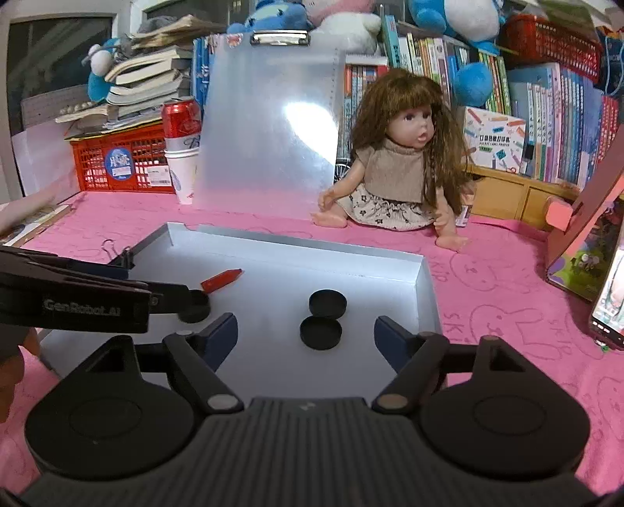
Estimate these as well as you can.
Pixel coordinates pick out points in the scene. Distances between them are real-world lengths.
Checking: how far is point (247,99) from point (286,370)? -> 0.407 meters
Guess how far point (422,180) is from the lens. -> 0.369 meters
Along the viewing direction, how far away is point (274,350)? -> 0.213 meters
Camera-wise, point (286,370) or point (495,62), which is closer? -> Point (286,370)
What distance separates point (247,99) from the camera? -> 0.421 meters
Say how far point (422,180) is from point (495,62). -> 0.300 meters
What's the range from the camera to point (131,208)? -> 0.468 meters
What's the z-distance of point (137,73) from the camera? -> 0.409 meters
